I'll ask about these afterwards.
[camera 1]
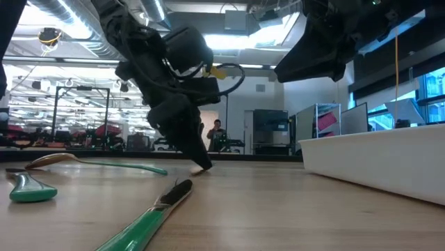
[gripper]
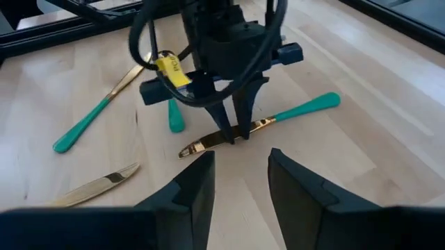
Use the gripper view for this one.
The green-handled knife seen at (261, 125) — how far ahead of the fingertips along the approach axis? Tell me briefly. Approx. 7.0 inches.
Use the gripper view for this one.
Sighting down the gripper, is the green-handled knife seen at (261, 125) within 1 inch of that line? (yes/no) No.
